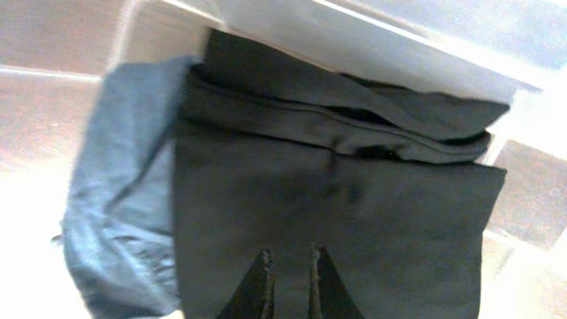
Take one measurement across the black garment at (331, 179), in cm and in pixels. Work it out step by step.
Actual size ≈ 19.1 cm
Edges: (175, 173), (500, 186)
Size in pixels = √((500 - 175)² + (186 - 173)²) = 325 px
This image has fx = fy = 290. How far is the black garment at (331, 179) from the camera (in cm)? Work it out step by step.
Depth = focal length × actual size / size in pixels = 290 × 19.1 / 325 = 17.0 cm
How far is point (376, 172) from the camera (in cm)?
16.2
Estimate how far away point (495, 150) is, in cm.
19.8
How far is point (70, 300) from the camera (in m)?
0.266
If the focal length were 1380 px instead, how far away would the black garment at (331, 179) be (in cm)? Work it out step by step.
Depth = focal length × actual size / size in pixels = 1380 × 19.1 / 325 = 81.1 cm
